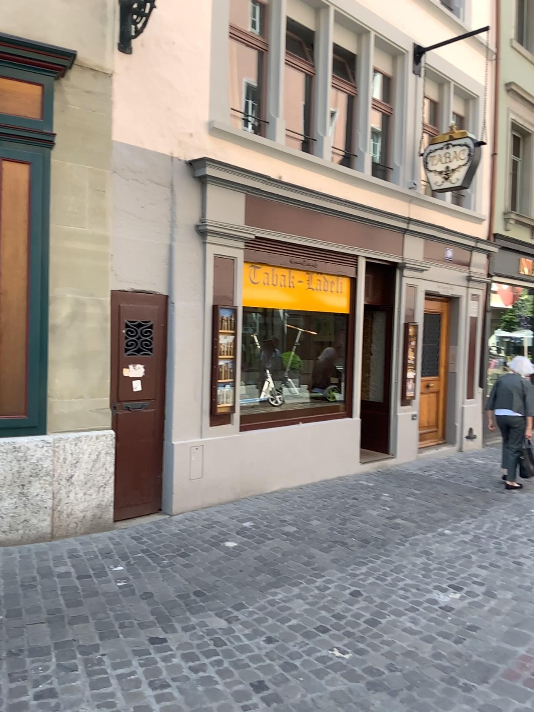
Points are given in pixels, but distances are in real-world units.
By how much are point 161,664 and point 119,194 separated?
136 inches

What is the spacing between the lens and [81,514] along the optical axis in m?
4.56

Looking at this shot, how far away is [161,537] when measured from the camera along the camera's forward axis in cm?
458

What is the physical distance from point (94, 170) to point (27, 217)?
67 centimetres

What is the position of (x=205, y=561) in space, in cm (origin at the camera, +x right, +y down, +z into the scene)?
(-43, 144, 412)

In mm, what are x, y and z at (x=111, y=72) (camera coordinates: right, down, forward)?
(-1238, -2222, 4684)

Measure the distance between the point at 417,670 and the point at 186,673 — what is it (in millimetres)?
1145

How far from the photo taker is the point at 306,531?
16.0 feet

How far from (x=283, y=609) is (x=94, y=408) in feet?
7.05

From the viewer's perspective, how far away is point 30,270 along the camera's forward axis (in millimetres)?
4320

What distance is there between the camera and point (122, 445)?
4.88 metres

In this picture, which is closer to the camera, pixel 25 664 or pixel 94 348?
pixel 25 664

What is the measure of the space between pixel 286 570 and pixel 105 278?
8.52 ft

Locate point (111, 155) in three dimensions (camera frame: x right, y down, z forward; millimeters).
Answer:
(-1249, -1578, 4727)

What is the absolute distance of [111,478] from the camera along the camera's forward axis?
4711mm

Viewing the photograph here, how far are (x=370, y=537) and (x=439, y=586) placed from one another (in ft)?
3.04

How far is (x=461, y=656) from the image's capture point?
10.2 ft

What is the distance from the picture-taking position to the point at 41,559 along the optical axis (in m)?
4.05

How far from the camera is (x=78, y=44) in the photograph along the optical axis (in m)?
4.50
